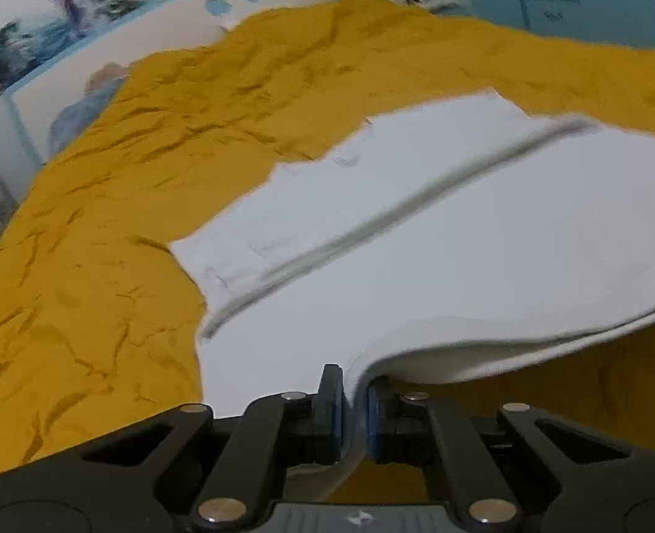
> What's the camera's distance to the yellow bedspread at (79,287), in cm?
64.2 cm
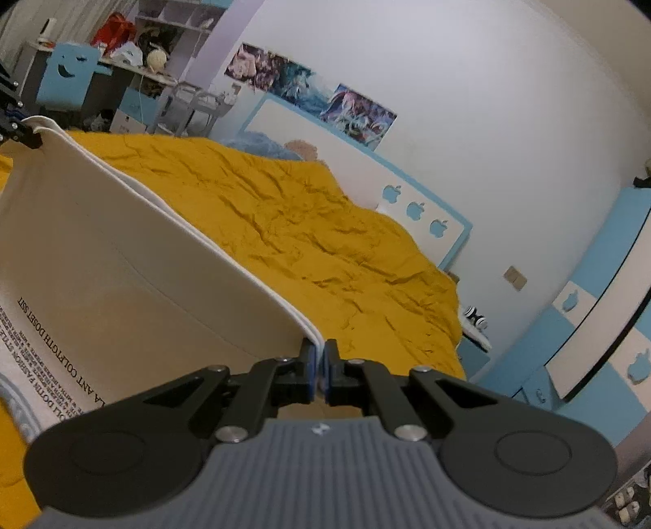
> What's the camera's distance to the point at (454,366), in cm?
91.0 cm
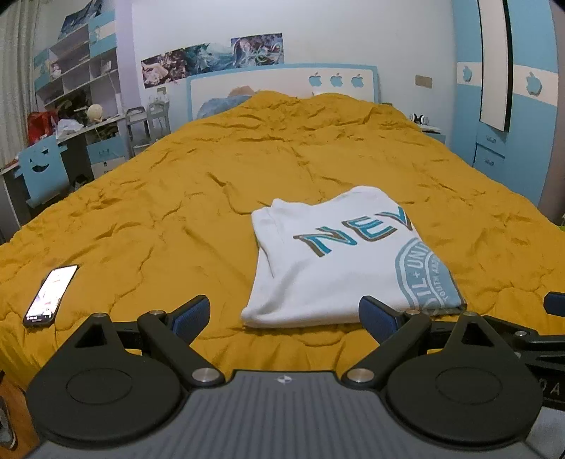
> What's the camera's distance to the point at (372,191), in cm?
50.9 cm
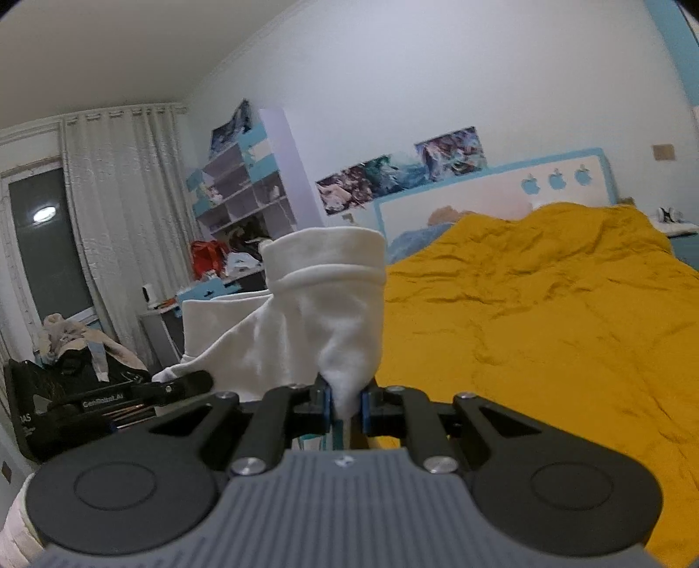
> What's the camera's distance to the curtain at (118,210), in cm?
229.6 cm
